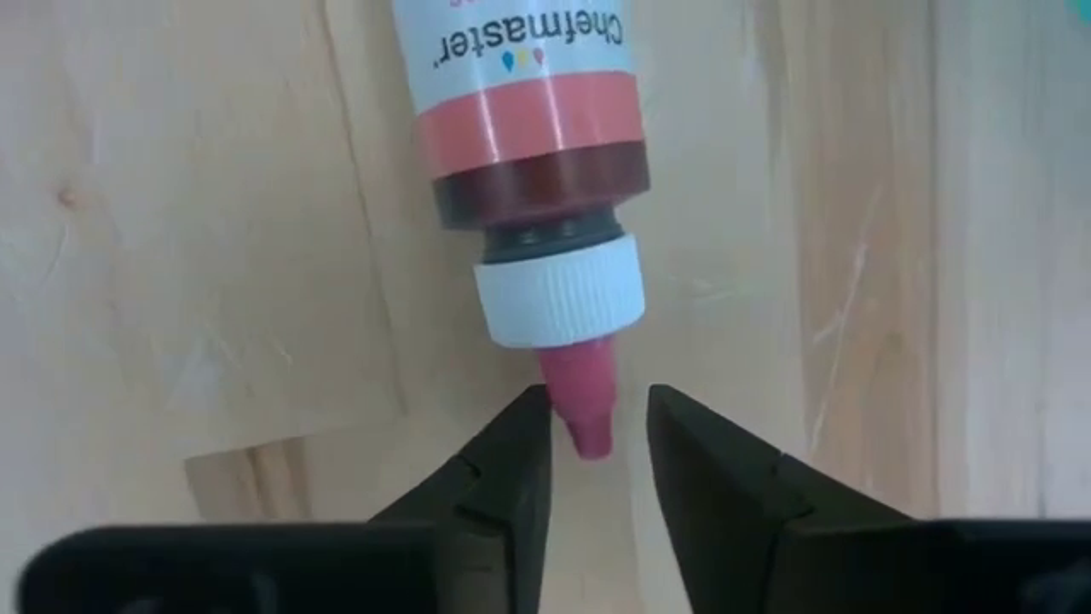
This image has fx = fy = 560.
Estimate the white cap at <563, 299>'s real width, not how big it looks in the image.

1.4 centimetres

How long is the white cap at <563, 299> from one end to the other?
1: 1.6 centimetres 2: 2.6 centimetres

2

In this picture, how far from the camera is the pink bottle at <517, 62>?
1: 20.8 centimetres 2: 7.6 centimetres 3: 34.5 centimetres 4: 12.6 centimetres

2

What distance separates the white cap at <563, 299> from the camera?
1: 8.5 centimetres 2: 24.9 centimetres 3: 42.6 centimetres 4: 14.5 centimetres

1

